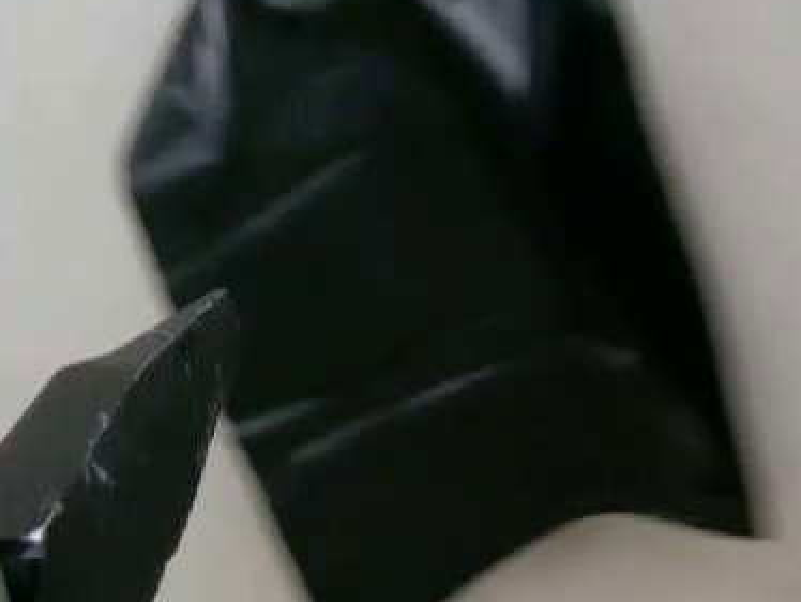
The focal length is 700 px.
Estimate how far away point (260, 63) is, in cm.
38.7
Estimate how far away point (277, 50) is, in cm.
38.5
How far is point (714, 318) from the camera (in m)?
0.439
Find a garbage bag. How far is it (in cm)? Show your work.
Location: (388, 146)
Edge pixels: (158, 257), (639, 111)
Span in the image = sqrt((639 - 158)^2 + (257 - 111)^2) = 503 px
Physical span ≈ 28.5 cm
Distance = focal length * physical span / span in the image = 700 * 28.5 / 503 = 39.7 cm
